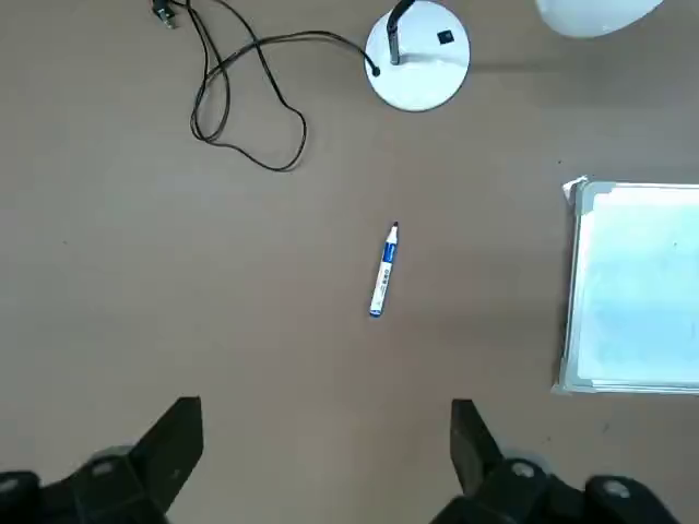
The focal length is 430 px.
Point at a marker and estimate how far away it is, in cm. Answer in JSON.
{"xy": [383, 274], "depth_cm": 59.4}
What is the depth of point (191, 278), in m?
0.620
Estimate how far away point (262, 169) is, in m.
0.597
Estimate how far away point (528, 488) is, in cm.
8.9
